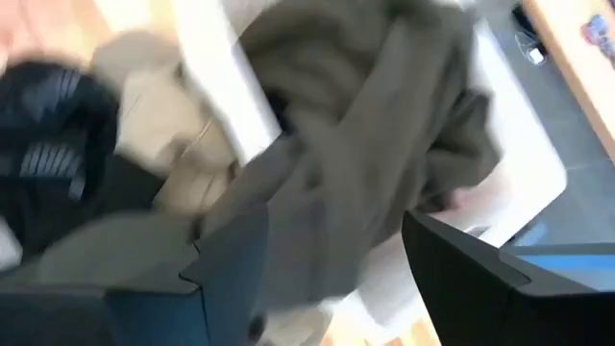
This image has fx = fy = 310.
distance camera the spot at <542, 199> About 34.4 cm
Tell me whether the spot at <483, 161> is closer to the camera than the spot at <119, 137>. No
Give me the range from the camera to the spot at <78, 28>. About 39.8 cm
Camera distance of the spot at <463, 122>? About 35.6 cm
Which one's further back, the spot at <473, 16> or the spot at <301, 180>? The spot at <473, 16>
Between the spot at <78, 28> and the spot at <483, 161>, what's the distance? About 53.4 cm
